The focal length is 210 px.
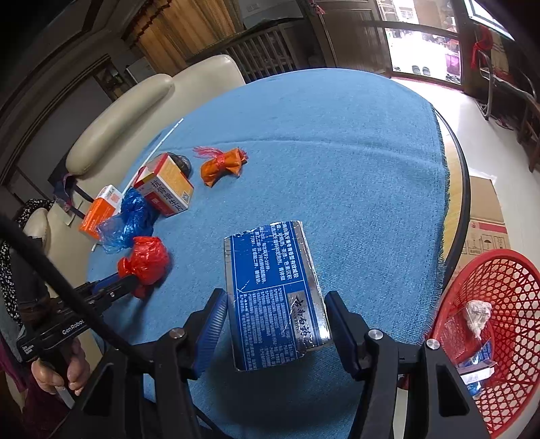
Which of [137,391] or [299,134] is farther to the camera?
[299,134]

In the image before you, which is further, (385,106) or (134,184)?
(385,106)

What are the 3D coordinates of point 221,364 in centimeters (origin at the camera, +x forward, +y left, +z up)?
(15.3, 4.5, -11.0)

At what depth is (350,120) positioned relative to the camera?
26.4cm

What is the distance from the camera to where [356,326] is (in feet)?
0.27

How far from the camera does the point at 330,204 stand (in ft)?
0.65

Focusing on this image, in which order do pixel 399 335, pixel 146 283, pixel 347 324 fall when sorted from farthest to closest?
pixel 146 283 > pixel 399 335 > pixel 347 324

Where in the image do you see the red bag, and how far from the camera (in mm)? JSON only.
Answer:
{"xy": [147, 258], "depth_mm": 196}

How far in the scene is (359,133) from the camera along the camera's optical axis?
0.24 meters

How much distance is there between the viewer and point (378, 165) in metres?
0.20

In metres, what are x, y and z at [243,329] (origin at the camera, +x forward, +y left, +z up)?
(0.107, 0.017, -0.051)

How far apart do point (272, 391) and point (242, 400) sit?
0.03 meters

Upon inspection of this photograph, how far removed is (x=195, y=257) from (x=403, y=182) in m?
0.24

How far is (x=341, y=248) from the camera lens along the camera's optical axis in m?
0.17

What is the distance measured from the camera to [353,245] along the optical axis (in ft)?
0.55

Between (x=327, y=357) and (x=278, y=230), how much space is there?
99 mm

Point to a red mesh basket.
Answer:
(506, 290)

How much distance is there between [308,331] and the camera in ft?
0.33

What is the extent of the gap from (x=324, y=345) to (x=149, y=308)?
0.22 metres
